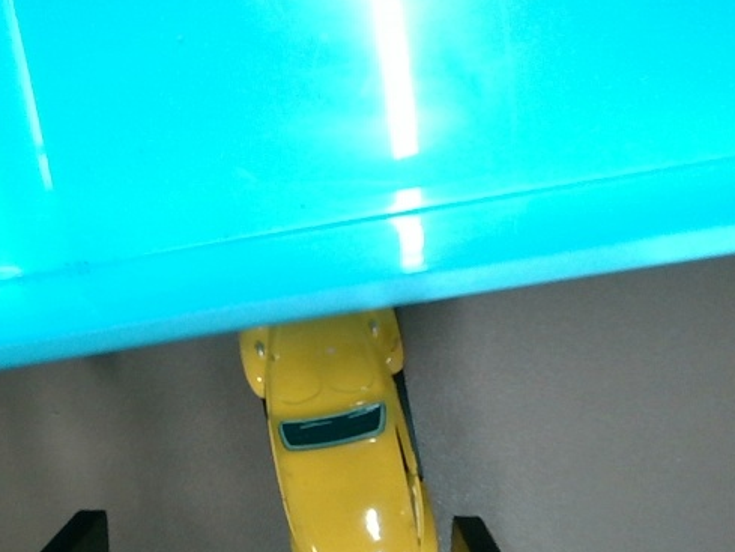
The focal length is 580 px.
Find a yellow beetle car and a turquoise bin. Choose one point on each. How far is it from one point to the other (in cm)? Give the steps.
Yellow beetle car: at (328, 375), depth ≈ 16.4 cm
Turquoise bin: at (93, 155), depth ≈ 18.3 cm
Gap in the image plane ≈ 10.0 cm
Depth gap = 18.3 - 16.4 = 1.9 cm
Total distance = √(gap in the image plane² + depth gap²) = √(10.0² + 1.9²) = 10.2 cm
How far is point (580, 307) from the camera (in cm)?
18.6
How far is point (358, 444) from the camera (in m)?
0.162
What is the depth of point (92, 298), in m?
0.133
